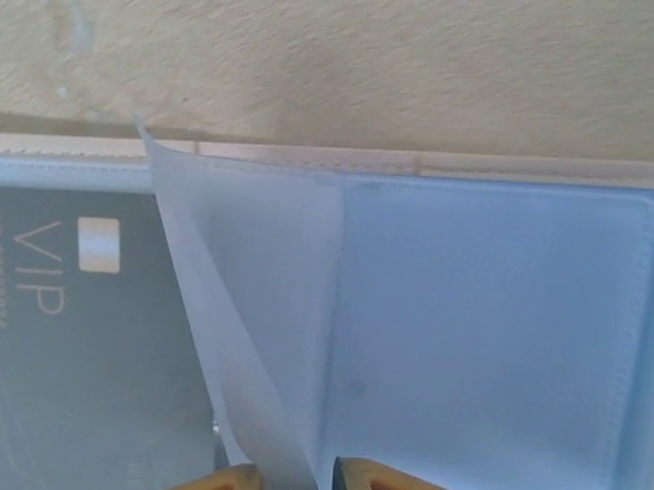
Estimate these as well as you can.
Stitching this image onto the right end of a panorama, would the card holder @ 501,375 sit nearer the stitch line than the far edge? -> No.
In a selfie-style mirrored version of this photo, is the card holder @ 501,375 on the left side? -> Yes.
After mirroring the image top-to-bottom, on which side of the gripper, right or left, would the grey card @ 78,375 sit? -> Left.
